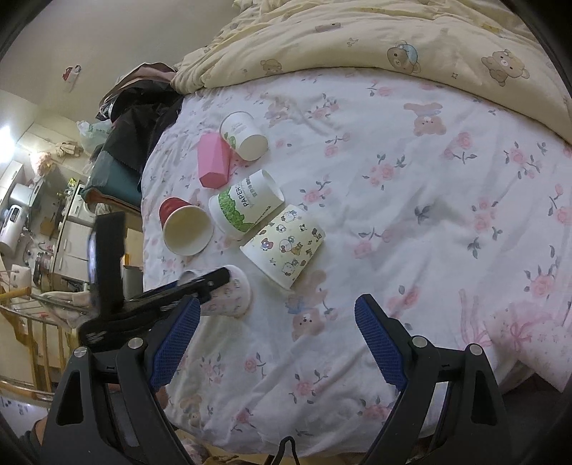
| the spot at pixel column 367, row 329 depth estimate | 3.8 inches |
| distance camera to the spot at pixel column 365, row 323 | 3.9 inches |
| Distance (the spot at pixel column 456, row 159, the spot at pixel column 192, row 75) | 33.3 inches |
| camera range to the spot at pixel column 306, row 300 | 9.2 inches |
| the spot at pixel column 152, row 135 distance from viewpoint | 31.7 inches |
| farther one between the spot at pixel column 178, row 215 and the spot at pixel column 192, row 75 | the spot at pixel column 192, row 75 |
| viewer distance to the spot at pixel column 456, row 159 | 6.4 inches |
